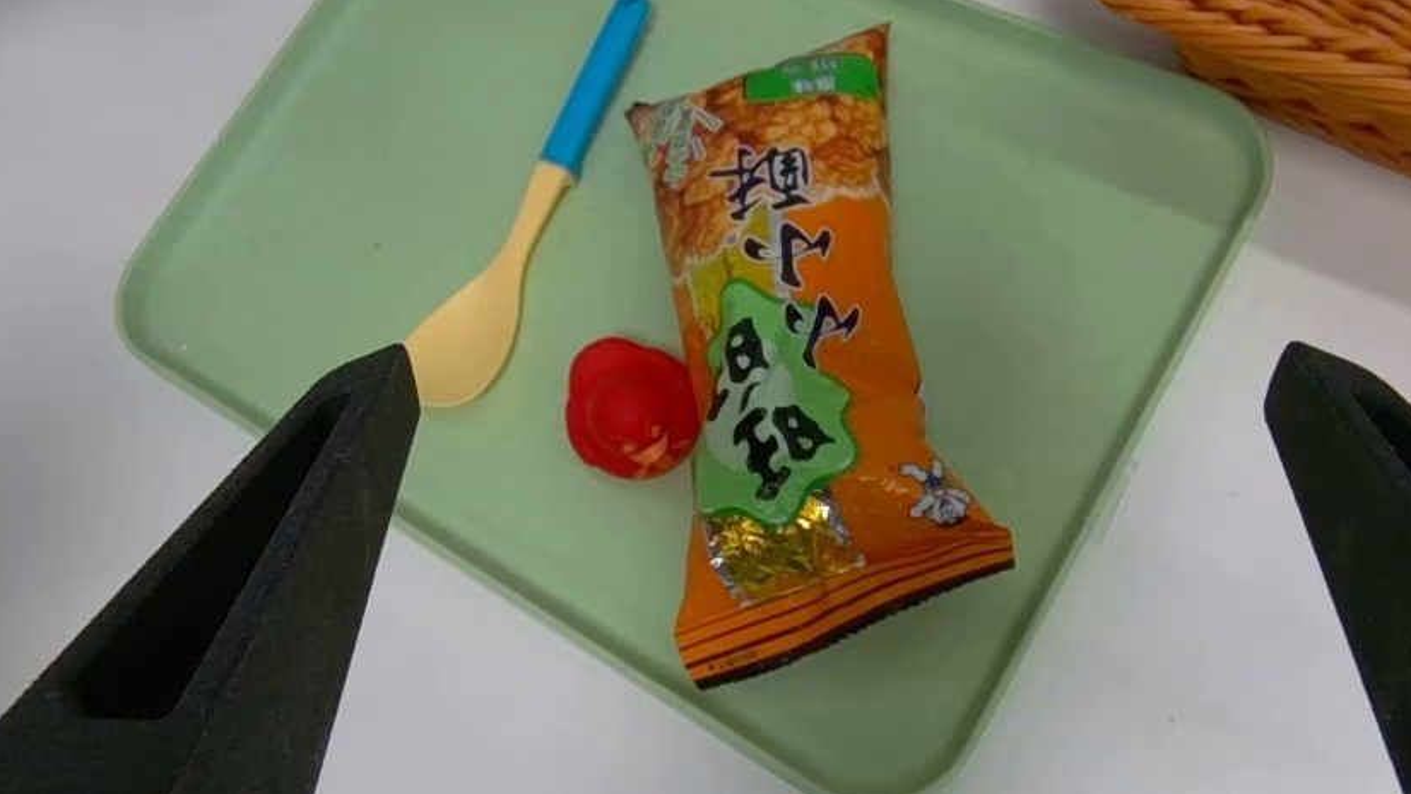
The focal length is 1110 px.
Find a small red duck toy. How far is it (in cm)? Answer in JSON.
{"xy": [631, 401], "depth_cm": 36.1}
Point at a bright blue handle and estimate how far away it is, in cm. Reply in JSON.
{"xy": [601, 76], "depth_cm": 42.6}
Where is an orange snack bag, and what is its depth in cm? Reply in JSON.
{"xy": [844, 529], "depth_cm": 31.8}
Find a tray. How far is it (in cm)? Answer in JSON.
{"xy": [1080, 166], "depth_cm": 38.8}
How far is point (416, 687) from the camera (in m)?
0.384
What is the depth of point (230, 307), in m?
0.450
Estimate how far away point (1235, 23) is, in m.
0.301
